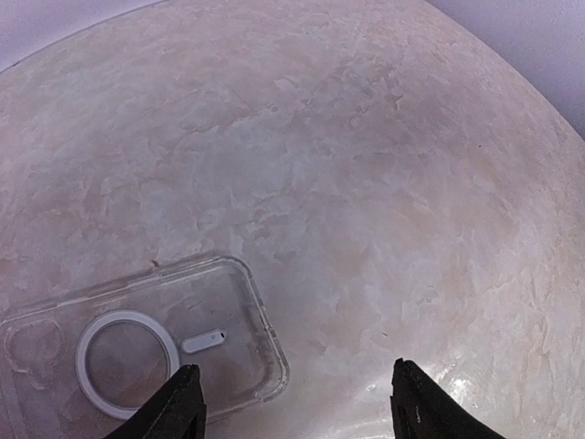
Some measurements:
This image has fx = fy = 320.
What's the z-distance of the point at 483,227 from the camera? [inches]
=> That's 8.5 in.
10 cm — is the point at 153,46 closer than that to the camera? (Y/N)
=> N.
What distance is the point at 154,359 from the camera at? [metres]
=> Somewhere near 0.138 m.
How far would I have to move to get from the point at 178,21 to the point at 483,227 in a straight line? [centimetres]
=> Best guess: 33.9 cm.
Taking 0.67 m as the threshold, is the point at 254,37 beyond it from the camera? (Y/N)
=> N.
